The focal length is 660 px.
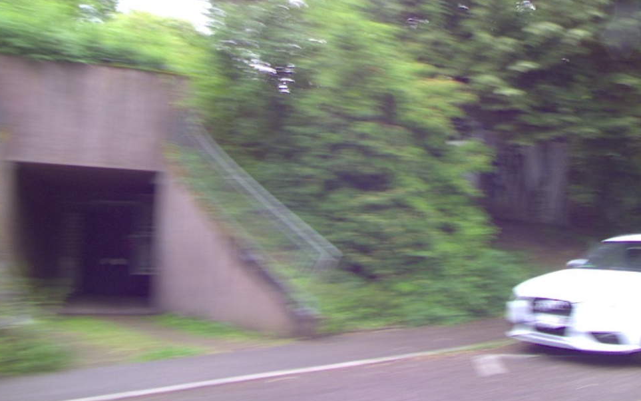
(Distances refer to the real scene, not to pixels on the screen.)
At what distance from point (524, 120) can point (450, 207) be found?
2071 millimetres

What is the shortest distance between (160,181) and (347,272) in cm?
763

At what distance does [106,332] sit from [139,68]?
25.6 ft

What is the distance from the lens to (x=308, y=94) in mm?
11708

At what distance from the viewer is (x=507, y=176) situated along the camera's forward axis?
1715 cm

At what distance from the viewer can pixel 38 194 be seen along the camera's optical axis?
19.2 meters

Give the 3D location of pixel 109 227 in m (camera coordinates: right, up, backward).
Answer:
(-6.87, -0.84, -21.79)

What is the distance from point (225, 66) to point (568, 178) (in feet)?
44.6

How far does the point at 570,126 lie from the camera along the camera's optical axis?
38.1 ft

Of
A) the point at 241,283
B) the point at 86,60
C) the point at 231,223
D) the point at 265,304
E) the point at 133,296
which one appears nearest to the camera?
the point at 265,304

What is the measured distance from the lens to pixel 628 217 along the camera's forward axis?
1861cm

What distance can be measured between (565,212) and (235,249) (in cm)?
1019

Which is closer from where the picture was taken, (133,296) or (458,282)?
(458,282)

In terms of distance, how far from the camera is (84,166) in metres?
16.0

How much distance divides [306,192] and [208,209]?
1.83m

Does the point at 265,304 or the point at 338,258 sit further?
the point at 338,258

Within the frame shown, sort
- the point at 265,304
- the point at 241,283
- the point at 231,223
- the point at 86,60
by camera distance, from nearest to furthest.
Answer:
1. the point at 265,304
2. the point at 241,283
3. the point at 231,223
4. the point at 86,60

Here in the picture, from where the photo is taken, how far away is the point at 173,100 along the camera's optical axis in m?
16.7

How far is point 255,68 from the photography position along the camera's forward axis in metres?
12.2

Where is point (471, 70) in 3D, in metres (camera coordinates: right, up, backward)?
(2.86, 2.35, -12.41)

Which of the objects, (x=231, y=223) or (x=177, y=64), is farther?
(x=177, y=64)

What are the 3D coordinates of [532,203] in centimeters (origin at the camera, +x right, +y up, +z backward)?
(556, -8, -1716)

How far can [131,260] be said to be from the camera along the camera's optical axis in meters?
21.8
